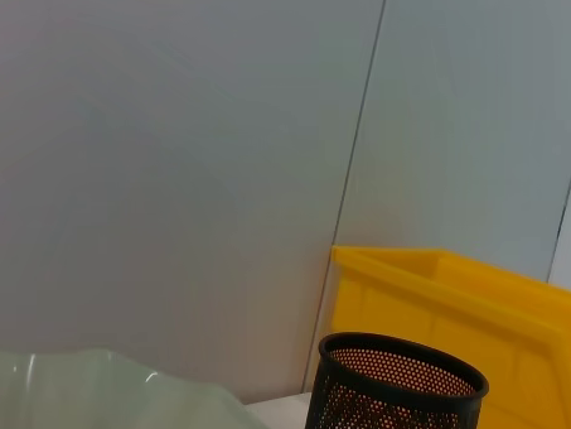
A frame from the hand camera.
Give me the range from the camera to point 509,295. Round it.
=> Approximately 60 centimeters.
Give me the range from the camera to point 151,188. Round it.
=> Approximately 47 centimeters.
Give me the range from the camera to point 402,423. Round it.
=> Approximately 34 centimeters.
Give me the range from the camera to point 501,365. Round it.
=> Approximately 47 centimeters.
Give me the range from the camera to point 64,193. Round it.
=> Approximately 43 centimeters.
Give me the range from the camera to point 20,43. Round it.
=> Approximately 40 centimeters.
